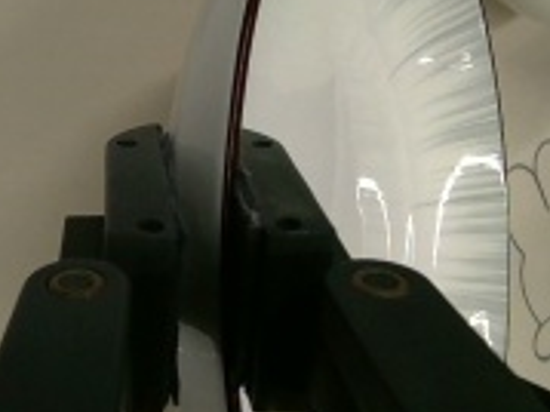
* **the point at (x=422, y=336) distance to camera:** 7 cm
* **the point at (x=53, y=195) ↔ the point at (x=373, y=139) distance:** 9 cm
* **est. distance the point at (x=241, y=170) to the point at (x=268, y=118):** 7 cm
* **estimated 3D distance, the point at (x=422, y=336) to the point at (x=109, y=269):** 3 cm
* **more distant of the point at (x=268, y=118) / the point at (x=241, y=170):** the point at (x=268, y=118)
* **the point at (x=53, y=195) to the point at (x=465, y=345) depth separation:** 10 cm
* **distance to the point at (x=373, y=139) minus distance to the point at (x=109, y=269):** 13 cm
